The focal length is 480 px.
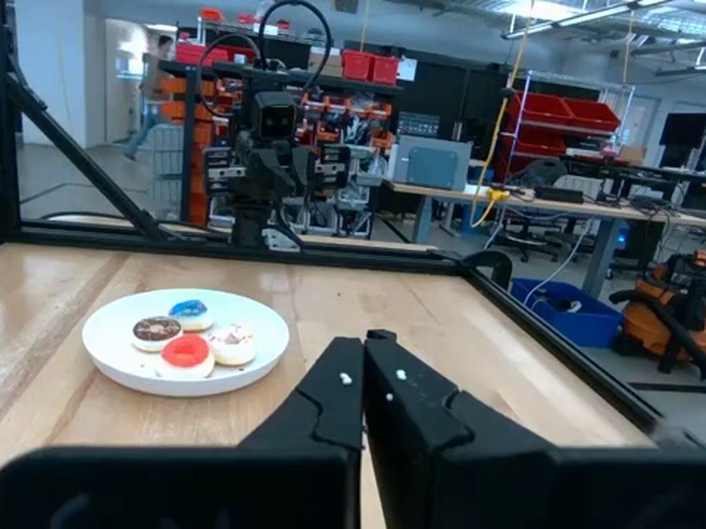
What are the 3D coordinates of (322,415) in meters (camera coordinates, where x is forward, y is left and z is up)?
(0.066, 0.004, -0.021)

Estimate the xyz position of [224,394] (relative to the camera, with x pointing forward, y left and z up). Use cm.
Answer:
(40.4, 11.2, -11.3)

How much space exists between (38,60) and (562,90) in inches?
204.74

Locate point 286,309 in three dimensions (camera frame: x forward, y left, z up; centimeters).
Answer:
(60.0, 8.6, -5.7)

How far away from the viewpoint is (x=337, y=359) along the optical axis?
8.9 cm

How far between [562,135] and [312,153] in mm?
3417

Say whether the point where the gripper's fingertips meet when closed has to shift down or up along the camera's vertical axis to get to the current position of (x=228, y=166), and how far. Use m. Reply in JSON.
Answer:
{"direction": "up", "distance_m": 0.138}

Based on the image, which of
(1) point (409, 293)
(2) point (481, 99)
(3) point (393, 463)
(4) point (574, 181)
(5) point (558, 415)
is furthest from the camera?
(2) point (481, 99)

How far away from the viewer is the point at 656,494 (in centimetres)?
3.8

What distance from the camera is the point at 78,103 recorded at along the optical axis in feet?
15.273

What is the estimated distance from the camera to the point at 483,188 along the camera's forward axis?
2620 mm

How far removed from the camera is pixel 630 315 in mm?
2757

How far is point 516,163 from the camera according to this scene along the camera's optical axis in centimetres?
340.7

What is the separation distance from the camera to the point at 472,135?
149.60 inches

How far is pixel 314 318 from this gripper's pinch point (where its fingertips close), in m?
0.480

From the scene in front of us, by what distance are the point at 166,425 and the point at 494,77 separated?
4092mm

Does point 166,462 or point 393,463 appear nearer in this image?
point 166,462

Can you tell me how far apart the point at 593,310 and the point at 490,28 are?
3.413 meters

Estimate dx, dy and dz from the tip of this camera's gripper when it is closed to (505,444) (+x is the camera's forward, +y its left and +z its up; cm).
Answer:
(-5.0, -1.7, -0.3)

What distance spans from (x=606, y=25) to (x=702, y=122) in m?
1.597

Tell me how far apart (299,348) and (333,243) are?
0.400m

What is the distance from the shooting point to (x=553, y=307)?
277.2 cm

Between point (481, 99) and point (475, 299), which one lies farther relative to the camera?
point (481, 99)

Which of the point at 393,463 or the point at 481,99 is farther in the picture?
the point at 481,99

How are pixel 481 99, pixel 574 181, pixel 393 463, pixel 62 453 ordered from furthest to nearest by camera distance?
pixel 481 99, pixel 574 181, pixel 393 463, pixel 62 453

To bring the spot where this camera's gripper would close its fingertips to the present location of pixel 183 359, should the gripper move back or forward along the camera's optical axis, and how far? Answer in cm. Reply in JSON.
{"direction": "forward", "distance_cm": 29.5}

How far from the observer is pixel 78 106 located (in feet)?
15.290
